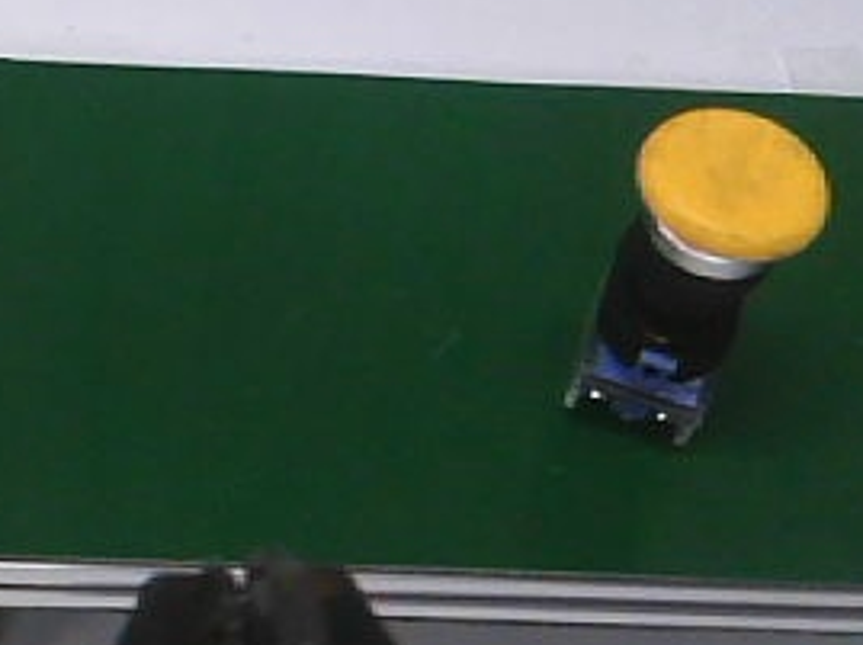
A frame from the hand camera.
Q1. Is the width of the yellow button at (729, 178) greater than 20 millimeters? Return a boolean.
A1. True

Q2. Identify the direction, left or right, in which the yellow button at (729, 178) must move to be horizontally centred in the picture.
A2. Left.

